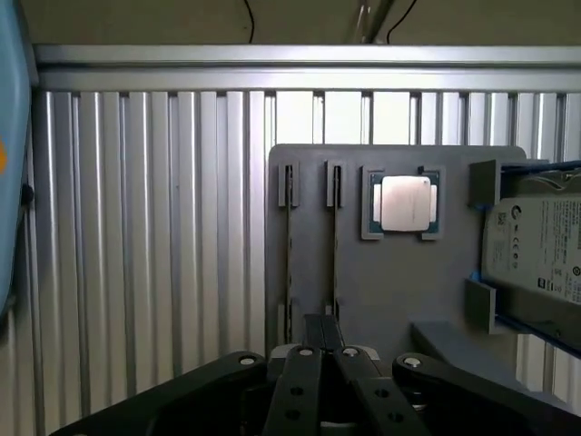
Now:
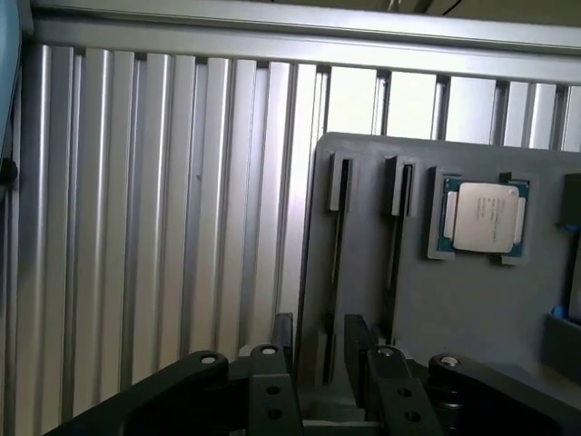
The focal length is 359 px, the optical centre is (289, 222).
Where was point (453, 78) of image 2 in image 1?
[375, 93]
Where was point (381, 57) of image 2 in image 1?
[315, 81]
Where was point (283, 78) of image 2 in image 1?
[238, 103]
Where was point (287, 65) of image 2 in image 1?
[240, 93]
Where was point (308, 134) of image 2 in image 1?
[262, 147]
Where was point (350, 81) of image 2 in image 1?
[293, 101]
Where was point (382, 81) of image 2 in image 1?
[320, 98]
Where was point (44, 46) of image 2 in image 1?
[48, 93]
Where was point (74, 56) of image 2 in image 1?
[72, 99]
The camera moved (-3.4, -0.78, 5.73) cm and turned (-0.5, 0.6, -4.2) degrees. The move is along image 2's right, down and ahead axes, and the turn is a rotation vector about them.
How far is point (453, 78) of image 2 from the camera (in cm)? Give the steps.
In image 1: (375, 93)
Lens distortion: small
Corrected for the turn = (375, 93) rotated by (0.5, -0.6, 4.2) degrees = (381, 96)
Disparity in x = 381 - 453 = -72 px
Pixels from centre = 381 - 289 = 92 px
Depth = (focal length * move right - pixels from centre * move ahead) / disparity = (359 * (-3.4) - 92 * 5.73) / (-72) = (-1220.6 - 527.16) / (-72) = -1747.76 / (-72) = 24.3 cm
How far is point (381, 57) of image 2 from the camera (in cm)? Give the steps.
In image 1: (315, 81)
Lens distortion: small
Corrected for the turn = (315, 81) rotated by (0.5, -0.6, 4.2) degrees = (322, 80)
Disparity in x = 322 - 381 = -59 px
Pixels from centre = 322 - 289 = 33 px
Depth = (focal length * move right - pixels from centre * move ahead) / disparity = (359 * (-3.4) - 33 * 5.73) / (-59) = (-1220.6 - 189.09) / (-59) = -1409.69 / (-59) = 23.9 cm
